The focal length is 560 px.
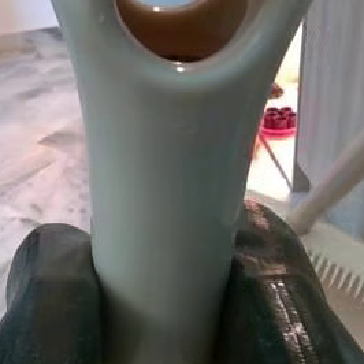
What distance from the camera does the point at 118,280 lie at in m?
0.077

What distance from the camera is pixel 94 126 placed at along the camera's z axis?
2.69 inches

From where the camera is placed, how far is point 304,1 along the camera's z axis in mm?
67

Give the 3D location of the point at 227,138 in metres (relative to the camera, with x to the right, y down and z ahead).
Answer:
(0.005, -0.005, 0.067)

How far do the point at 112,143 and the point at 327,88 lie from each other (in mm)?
1122

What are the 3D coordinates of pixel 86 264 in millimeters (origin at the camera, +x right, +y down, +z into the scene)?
(-14, 12, 81)

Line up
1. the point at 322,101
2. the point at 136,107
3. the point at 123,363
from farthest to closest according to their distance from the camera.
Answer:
1. the point at 322,101
2. the point at 123,363
3. the point at 136,107

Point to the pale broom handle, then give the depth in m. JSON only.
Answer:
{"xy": [166, 182], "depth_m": 0.067}

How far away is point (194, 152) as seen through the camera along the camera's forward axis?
0.215 feet

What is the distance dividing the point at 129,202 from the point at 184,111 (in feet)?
0.047

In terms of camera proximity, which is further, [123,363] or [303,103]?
[303,103]

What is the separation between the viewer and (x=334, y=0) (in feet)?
3.480

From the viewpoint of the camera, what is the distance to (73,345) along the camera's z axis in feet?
0.216

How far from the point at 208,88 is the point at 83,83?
15 mm

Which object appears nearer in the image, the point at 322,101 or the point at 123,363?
the point at 123,363

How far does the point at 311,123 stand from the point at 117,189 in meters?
1.231

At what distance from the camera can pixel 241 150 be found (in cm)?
7.0

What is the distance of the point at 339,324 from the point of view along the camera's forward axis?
73 mm
